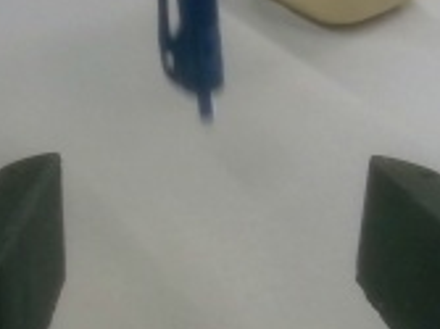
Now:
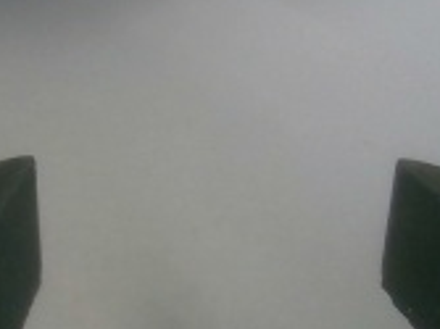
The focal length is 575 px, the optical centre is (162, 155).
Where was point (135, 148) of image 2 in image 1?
[208, 258]
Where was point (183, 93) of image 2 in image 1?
[256, 195]
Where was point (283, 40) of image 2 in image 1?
[359, 137]
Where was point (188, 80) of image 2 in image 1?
[261, 179]
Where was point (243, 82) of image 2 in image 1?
[320, 185]
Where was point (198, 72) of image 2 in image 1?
[272, 170]
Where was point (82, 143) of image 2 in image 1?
[152, 249]
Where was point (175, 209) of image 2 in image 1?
out of view
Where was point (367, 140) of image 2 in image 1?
out of view
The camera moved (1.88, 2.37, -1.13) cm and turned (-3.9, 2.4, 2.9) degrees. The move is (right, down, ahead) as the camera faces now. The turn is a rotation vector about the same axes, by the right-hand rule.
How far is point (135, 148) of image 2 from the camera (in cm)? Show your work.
Match in image 1: (208, 258)
Lens distortion: small
Without the rotation = (208, 258) rotated by (3.9, -2.4, -2.9) degrees = (188, 216)
Disparity in y = 216 - 148 = 68 px
Pixels from centre = 216 - 155 = 61 px
Depth = (focal length · move down - pixels from centre · move ahead) / disparity = (575 · 2.37 - 61 · (-1.13)) / 68 = (1362.75 - (-68.93)) / 68 = 1431.68 / 68 = 21.1 cm
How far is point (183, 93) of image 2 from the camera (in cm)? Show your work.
Match in image 1: (256, 195)
Lens distortion: small
Without the rotation = (256, 195) rotated by (3.9, -2.4, -2.9) degrees = (232, 152)
Disparity in y = 152 - 93 = 59 px
Pixels from centre = 152 - 155 = -3 px
Depth = (focal length · move down - pixels from centre · move ahead) / disparity = (575 · 2.37 - (-3) · (-1.13)) / 59 = (1362.75 - 3.39) / 59 = 1359.36 / 59 = 23.0 cm
